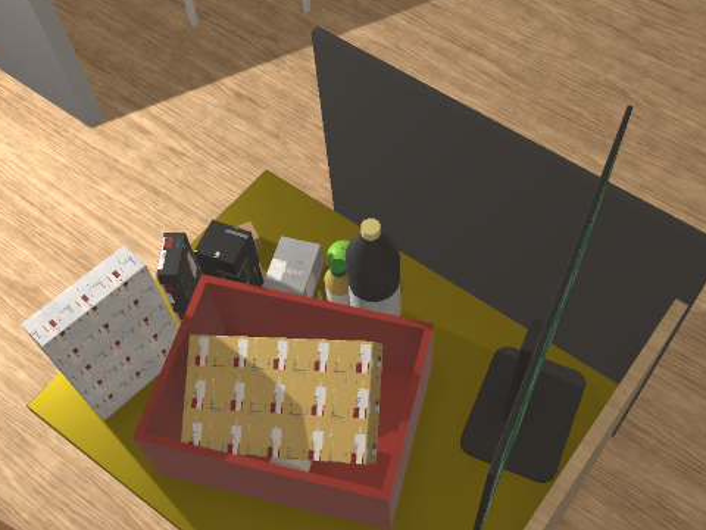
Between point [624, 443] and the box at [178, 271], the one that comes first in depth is the box at [178, 271].
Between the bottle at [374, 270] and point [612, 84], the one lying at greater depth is point [612, 84].
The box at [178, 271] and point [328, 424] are 1.3ft apart.
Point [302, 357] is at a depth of 4.3ft.
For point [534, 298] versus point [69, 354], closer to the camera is point [69, 354].
